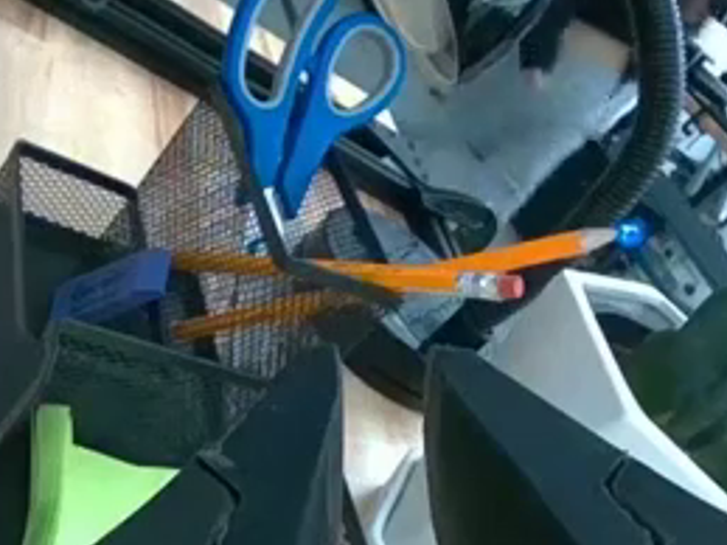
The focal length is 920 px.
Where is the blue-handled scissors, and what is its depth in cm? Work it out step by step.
Location: (296, 119)
Opposite edges: (231, 23), (354, 127)
Size in pixels = √((354 - 231)² + (127 - 23)²) = 161 px
True size ≈ 6.2 cm
Depth = focal length × true size / size in pixels = 920 × 6.2 / 161 = 35.4 cm
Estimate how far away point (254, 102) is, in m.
0.34
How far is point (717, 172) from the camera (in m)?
3.66
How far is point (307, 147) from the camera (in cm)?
35.1
